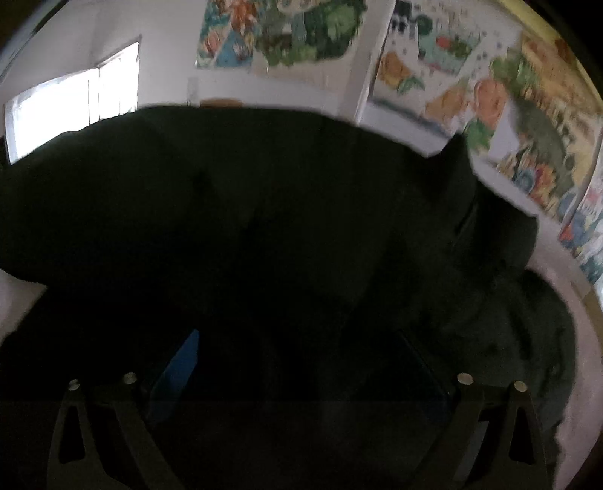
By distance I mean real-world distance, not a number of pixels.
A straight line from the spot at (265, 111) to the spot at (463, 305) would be 28 centimeters long.
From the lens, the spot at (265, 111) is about 21 centimeters away.
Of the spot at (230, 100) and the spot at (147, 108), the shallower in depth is the spot at (147, 108).
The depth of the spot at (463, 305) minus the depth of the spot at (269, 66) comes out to -25 centimeters.
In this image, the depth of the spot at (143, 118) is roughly 16 centimeters.
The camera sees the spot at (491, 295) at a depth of 17 centimeters.
